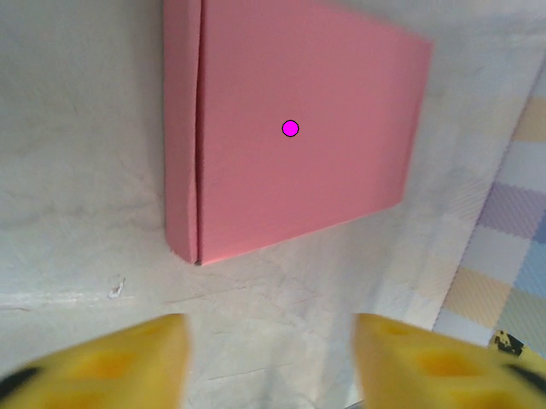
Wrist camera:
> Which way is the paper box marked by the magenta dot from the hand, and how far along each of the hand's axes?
1.1 centimeters to the right; 3.2 centimeters up; 10.8 centimeters forward
